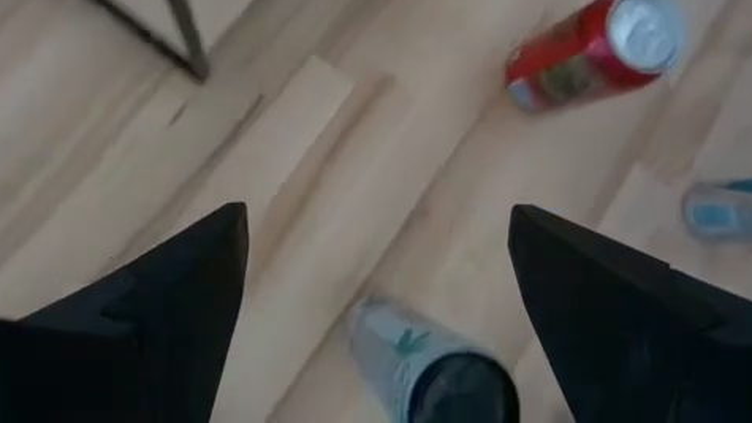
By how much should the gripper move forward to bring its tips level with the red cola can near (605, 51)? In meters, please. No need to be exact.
0.22 m
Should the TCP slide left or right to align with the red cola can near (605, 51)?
right
